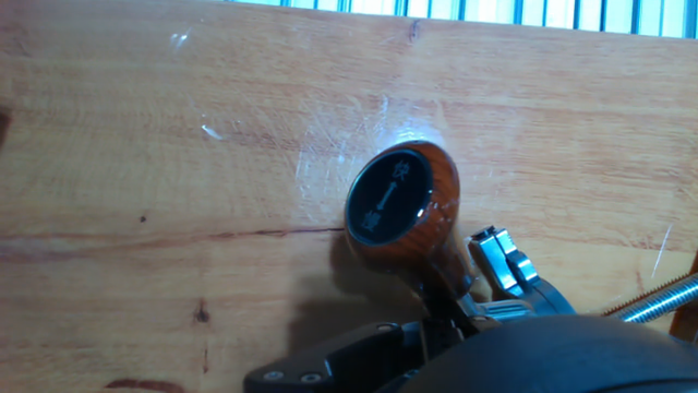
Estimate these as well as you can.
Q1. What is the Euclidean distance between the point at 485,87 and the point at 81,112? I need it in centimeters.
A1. 31.8 cm

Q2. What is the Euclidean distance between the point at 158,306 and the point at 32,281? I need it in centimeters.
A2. 10.1 cm

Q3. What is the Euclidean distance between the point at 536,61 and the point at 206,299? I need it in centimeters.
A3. 31.6 cm

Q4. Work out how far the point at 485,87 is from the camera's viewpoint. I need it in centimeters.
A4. 38.7 cm

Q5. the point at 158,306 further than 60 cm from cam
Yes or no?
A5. no

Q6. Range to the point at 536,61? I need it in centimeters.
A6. 38.7 cm

